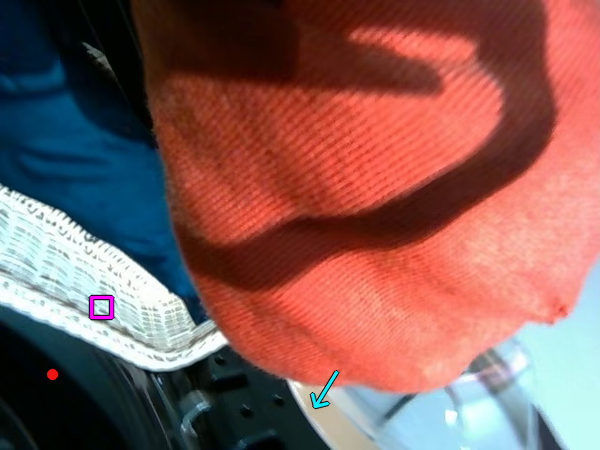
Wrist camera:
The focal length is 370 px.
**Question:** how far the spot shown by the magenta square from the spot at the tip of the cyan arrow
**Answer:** 18.7 cm

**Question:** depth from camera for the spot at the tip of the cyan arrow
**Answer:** 30.8 cm

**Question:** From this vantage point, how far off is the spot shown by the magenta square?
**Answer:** 25.7 cm

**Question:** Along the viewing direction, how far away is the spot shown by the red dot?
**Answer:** 24.6 cm

